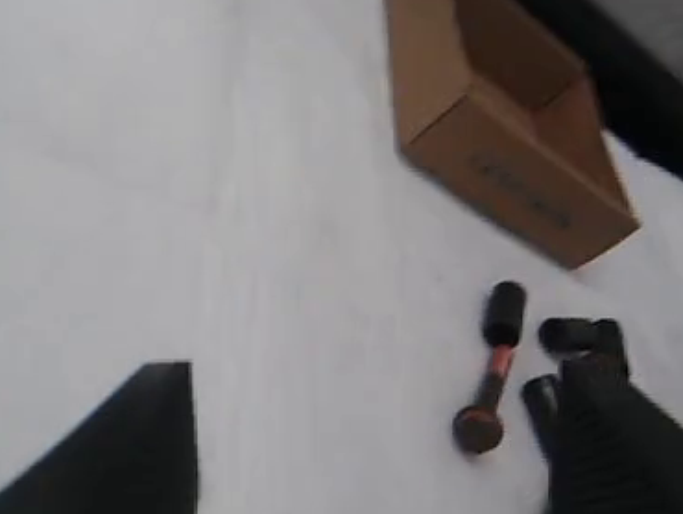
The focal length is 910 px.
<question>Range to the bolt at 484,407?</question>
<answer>About 14.5 in from the camera.</answer>
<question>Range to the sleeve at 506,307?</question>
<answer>About 16.6 in from the camera.</answer>
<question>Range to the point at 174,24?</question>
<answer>About 14.9 in from the camera.</answer>
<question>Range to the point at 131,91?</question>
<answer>About 13.3 in from the camera.</answer>
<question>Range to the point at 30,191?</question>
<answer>About 11.1 in from the camera.</answer>
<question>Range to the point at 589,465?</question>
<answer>About 4.1 in from the camera.</answer>
